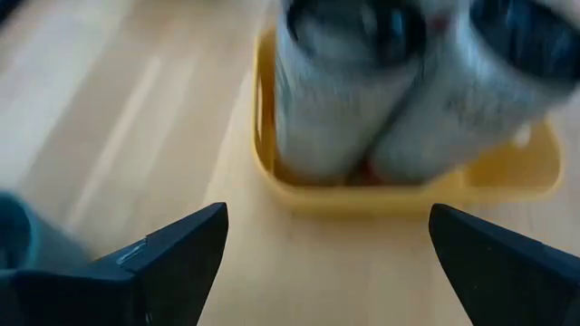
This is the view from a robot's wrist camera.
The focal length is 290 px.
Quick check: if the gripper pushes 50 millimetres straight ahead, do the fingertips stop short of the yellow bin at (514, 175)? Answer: Yes
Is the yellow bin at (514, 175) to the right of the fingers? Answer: Yes
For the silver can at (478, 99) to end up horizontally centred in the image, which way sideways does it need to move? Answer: Left
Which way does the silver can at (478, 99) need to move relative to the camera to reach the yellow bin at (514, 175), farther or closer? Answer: Farther
